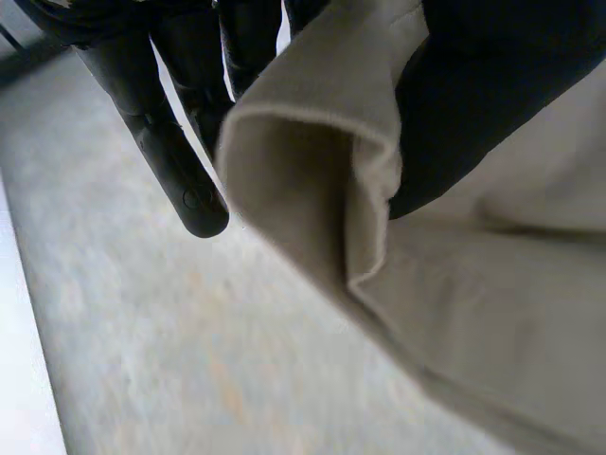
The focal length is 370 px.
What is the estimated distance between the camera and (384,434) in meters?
0.442

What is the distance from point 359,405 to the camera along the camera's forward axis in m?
0.466

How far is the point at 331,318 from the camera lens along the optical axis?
533mm

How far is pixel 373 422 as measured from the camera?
45.2cm

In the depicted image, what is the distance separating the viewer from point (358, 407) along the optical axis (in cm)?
46.4
